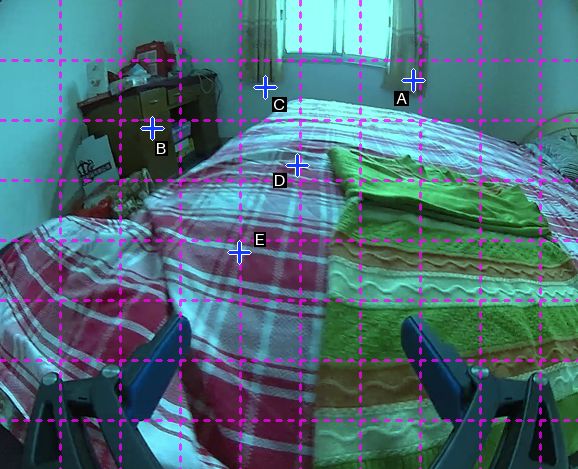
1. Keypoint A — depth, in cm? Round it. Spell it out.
one hundred sixty-four centimetres
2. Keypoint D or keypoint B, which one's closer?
keypoint D
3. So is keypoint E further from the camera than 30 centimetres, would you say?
no
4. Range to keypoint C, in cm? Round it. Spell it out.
two hundred one centimetres
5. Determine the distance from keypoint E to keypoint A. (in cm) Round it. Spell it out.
two hundred nineteen centimetres
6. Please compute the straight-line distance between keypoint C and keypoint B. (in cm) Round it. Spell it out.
one hundred fifteen centimetres
